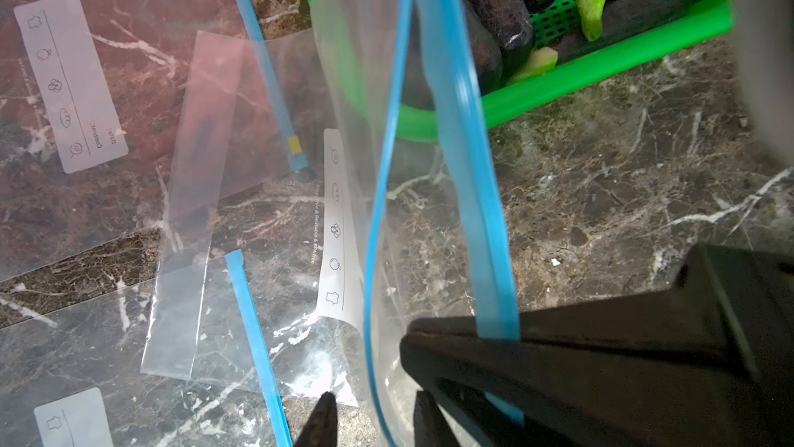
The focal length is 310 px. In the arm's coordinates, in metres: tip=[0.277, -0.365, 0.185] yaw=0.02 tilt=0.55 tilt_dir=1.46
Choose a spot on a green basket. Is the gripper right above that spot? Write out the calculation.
Green basket: at (706, 22)
Going straight down, the gripper lands at: (357, 313)
Offset right in the picture ≈ 0.211 m
Offset up in the picture ≈ 0.178 m
Picture right, in the arm's axes = (cos(yaw), sin(yaw)) = (cos(0.02), sin(0.02)) = (1.000, 0.020)
Picture up, in the arm's axes = (-sin(yaw), cos(yaw)) = (-0.020, 1.000)
Move = offset right × picture right + offset up × picture up = 0.211 × (1.000, 0.020) + 0.178 × (-0.020, 1.000) = (0.207, 0.182) m
Target = tip + move = (0.277, -0.365) + (0.207, 0.182) = (0.484, -0.183) m
Distance to move = √(0.207² + 0.182²) = 0.276 m
Lined up (within 0.02 m)? 0.276 ≥ 0.02, so no
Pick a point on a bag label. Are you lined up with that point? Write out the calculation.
Bag label: at (55, 33)
Going straight down, the gripper lands at: (357, 313)
Offset right in the picture ≈ -0.257 m
Offset up in the picture ≈ 0.222 m
Picture right, in the arm's axes = (cos(yaw), sin(yaw)) = (cos(0.02), sin(0.02)) = (1.000, 0.020)
Picture up, in the arm's axes = (-sin(yaw), cos(yaw)) = (-0.020, 1.000)
Move = offset right × picture right + offset up × picture up = -0.257 × (1.000, 0.020) + 0.222 × (-0.020, 1.000) = (-0.261, 0.217) m
Target = tip + move = (0.277, -0.365) + (-0.261, 0.217) = (0.016, -0.148) m
Distance to move = √((-0.261)² + 0.217²) = 0.339 m
Lined up (within 0.02 m)? 0.339 ≥ 0.02, so no
